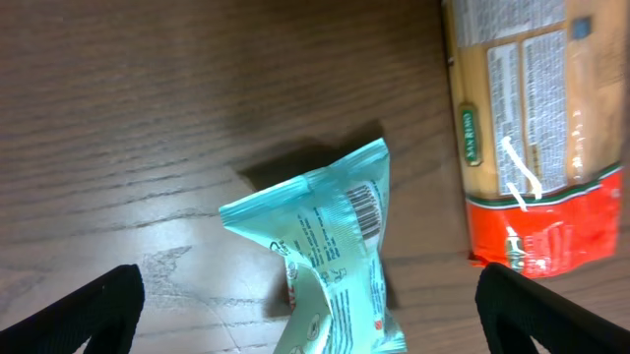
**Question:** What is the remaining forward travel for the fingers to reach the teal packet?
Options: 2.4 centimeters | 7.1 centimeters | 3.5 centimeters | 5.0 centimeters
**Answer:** 5.0 centimeters

